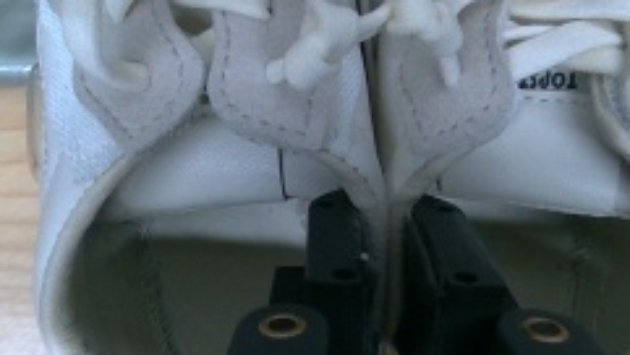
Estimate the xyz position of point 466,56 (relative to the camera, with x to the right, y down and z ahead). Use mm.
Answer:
(25, -20, 93)

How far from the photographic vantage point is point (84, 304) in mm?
107

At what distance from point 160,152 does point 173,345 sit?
6.8cm

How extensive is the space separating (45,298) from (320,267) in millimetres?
51

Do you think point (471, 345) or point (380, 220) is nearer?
point (471, 345)

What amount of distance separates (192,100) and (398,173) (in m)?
0.04

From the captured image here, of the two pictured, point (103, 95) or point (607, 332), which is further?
point (607, 332)

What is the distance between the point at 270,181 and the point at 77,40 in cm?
3.7

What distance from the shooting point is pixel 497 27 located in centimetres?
9.4

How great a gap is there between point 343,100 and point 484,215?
72 millimetres

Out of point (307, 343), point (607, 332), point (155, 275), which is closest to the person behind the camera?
point (307, 343)

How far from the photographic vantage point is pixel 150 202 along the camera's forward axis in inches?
3.89

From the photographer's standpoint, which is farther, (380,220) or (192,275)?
(192,275)

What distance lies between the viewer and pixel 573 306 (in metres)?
0.14

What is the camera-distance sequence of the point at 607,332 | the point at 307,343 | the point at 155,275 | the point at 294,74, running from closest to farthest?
1. the point at 307,343
2. the point at 294,74
3. the point at 607,332
4. the point at 155,275

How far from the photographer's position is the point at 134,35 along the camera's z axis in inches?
3.61

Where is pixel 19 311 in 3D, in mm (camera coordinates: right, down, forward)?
(-87, 40, 167)

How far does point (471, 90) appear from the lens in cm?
9.0

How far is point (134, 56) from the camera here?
0.298 feet

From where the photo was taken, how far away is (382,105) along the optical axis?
0.10m

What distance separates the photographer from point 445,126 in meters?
0.09

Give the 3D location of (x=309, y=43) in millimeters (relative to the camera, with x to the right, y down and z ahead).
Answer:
(-1, -20, 86)

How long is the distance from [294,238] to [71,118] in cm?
6.4
